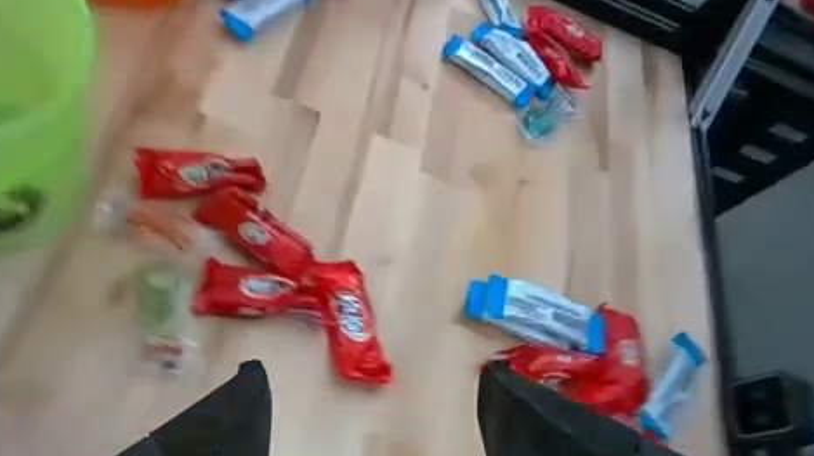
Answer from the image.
In image pixels, stepping by dx = x of the red-wrapped candy @ <361, 361> minus x of the red wrapper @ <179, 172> moves you which way, right or left?
(A) left (B) right
Answer: (B) right
With the gripper at the image centre, which of its sides is more likely to bump the red wrapper, right or left?
(A) right (B) left
Answer: (B) left
